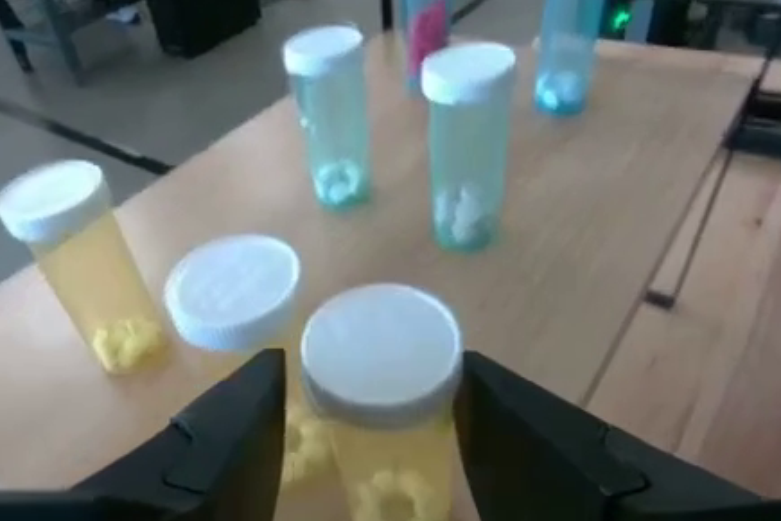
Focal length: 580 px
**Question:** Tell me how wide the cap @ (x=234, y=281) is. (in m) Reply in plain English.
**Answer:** To grasp the cap @ (x=234, y=281), the gripper must open about 0.026 meters.

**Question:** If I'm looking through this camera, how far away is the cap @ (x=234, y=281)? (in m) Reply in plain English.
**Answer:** The distance from the camera to the cap @ (x=234, y=281) comes out to 0.112 meters.

